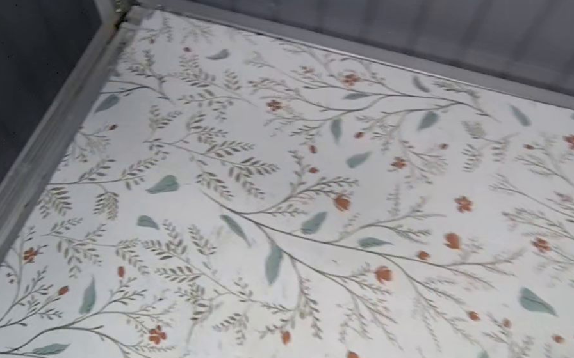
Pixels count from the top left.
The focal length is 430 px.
Comparing the spot at column 48, row 324 and the spot at column 62, row 51, the smaller distance from the camera belongs to the spot at column 48, row 324.
The Euclidean distance from the spot at column 343, row 55 to the spot at column 62, row 51 measures 332 mm.
In this image, the depth of the spot at column 343, row 55 is roughly 513 mm.
Of the spot at column 517, row 293 and the spot at column 450, row 4, the shallower in depth is the spot at column 517, row 293.
